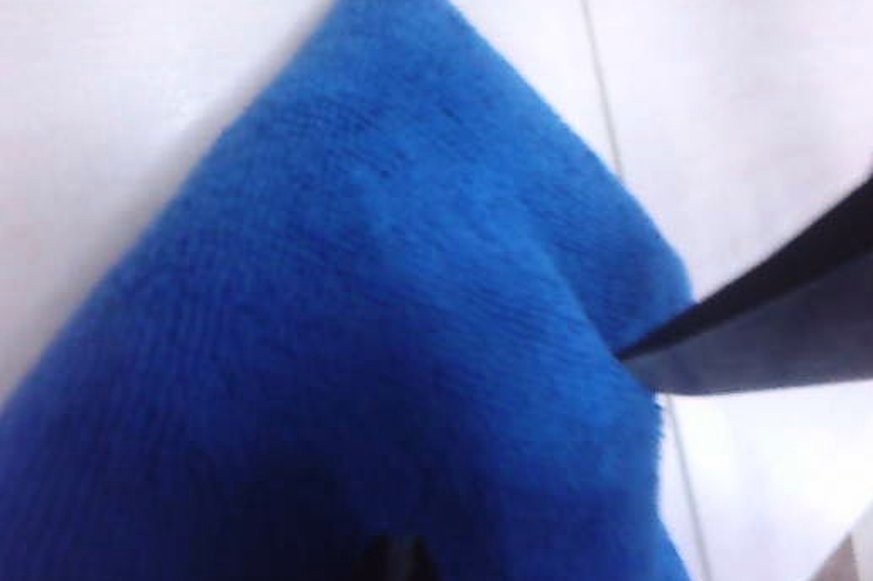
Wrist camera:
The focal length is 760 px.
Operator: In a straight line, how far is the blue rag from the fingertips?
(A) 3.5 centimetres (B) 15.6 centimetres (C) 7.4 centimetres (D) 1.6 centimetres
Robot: (A) 3.5 centimetres
